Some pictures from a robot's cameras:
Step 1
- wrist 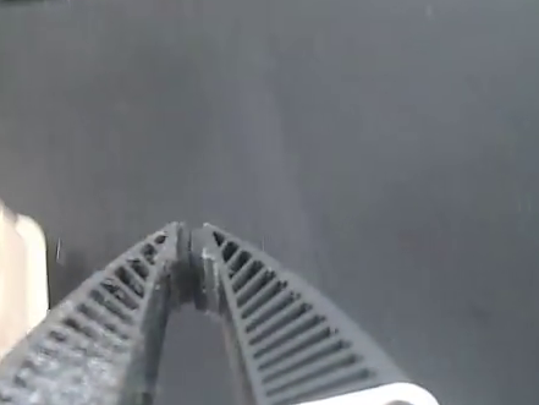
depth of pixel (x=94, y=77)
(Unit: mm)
307 mm

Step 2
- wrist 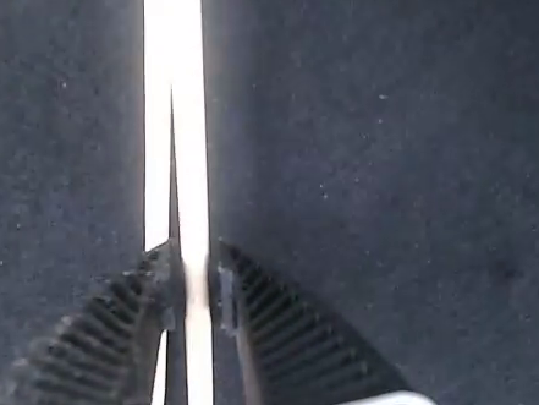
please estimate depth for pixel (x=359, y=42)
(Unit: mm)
129 mm

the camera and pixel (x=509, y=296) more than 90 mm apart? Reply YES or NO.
YES

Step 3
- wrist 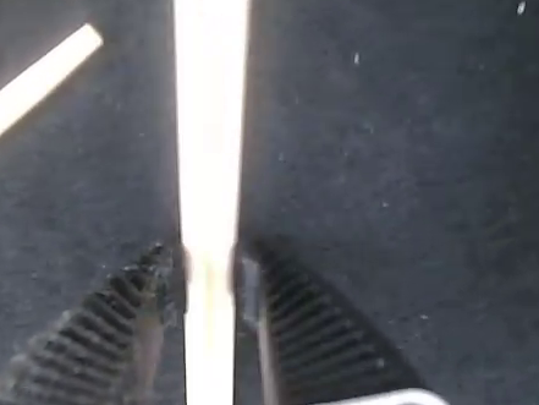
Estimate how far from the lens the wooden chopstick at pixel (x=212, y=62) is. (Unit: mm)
104 mm

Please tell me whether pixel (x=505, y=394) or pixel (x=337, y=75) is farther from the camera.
pixel (x=505, y=394)

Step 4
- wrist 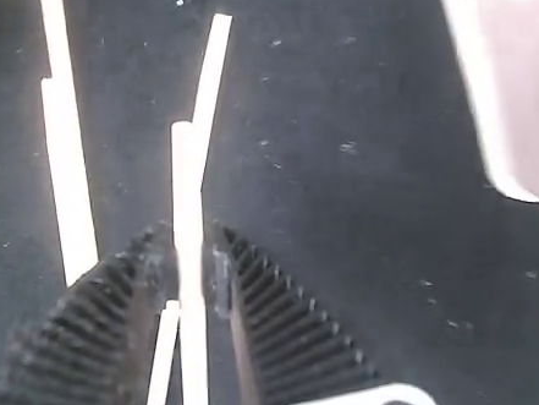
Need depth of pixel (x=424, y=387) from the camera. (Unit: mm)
223 mm

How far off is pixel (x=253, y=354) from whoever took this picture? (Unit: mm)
94 mm

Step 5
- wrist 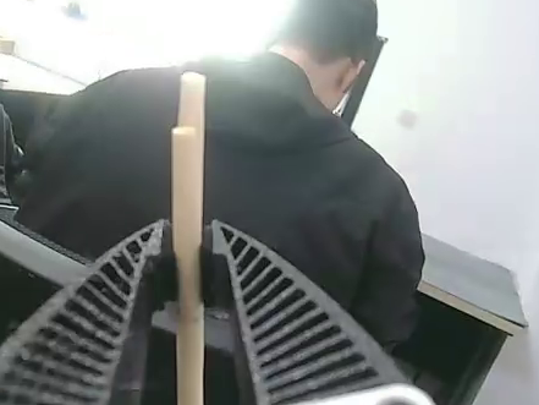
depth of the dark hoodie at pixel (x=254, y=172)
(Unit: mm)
564 mm

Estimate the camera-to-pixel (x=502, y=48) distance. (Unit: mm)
1722 mm

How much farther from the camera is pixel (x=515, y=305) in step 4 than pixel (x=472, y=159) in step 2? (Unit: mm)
67 mm

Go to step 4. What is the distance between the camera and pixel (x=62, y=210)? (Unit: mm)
177 mm

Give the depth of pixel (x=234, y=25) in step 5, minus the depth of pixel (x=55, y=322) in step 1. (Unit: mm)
1926 mm

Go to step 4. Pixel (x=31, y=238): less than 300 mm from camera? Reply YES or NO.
YES

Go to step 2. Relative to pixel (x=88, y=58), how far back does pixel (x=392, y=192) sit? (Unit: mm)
24 mm

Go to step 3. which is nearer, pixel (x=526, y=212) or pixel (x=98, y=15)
pixel (x=98, y=15)

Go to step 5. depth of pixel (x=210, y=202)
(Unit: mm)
550 mm

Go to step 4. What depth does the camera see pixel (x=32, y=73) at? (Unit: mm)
160 mm

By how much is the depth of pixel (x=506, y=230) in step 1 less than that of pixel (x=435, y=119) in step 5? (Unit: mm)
1536 mm

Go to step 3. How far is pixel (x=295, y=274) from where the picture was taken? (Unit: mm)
115 mm

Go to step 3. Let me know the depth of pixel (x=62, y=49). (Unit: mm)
102 mm

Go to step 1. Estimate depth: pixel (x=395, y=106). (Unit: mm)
299 mm

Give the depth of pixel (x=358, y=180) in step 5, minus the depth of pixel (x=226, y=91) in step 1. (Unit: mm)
283 mm

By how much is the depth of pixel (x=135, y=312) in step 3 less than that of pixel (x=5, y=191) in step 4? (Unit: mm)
69 mm

